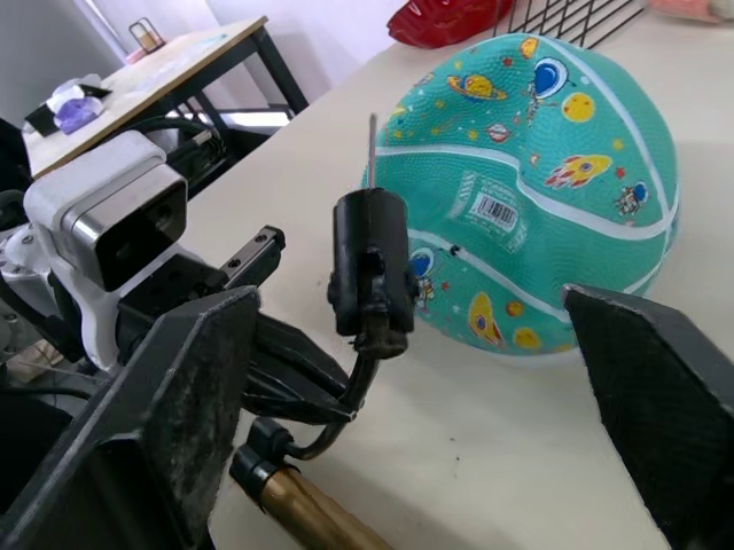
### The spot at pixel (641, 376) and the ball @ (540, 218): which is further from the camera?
the ball @ (540, 218)

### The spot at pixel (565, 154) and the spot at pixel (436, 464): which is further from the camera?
the spot at pixel (436, 464)

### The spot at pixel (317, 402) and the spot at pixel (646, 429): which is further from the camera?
the spot at pixel (317, 402)

